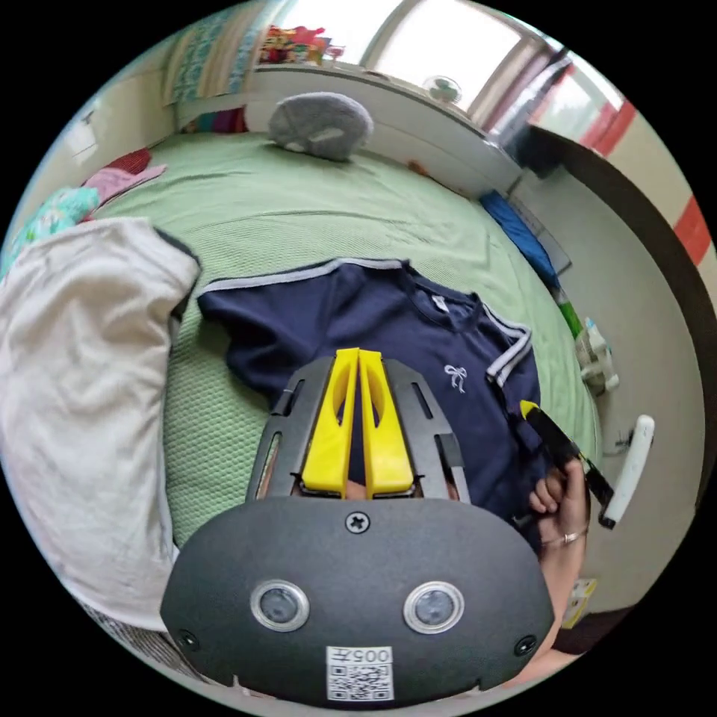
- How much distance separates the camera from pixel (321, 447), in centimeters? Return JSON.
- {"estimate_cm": 7.2}
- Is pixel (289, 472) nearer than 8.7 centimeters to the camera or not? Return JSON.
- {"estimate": true}
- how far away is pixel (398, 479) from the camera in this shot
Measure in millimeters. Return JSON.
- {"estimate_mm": 63}
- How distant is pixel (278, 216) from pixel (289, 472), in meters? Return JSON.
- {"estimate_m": 0.454}
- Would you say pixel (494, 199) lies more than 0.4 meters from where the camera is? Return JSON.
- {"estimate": true}
